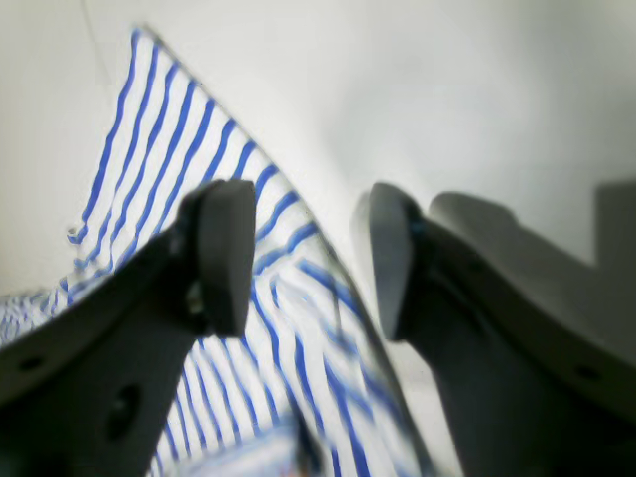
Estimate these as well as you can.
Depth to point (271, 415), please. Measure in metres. 0.221 m
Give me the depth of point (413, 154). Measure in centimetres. 15.7 cm
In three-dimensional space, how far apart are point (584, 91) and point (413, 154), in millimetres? 61 mm
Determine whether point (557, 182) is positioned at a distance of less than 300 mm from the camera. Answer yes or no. Yes
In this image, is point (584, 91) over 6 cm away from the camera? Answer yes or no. Yes
